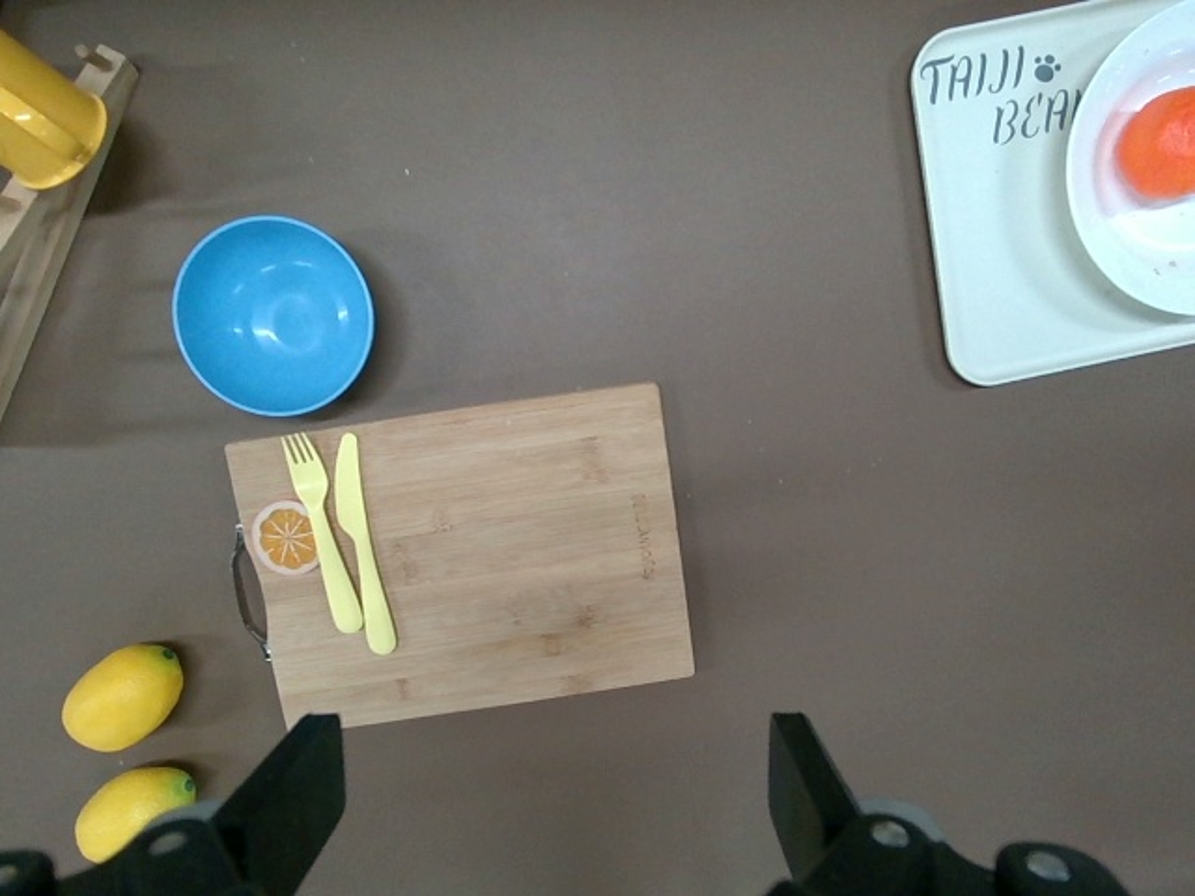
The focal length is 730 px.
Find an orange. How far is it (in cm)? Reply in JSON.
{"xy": [1158, 144], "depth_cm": 52.7}
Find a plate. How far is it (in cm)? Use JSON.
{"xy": [1138, 258], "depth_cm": 56.5}
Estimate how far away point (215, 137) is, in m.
0.523
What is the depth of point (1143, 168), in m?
0.538
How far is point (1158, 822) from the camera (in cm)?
63.1
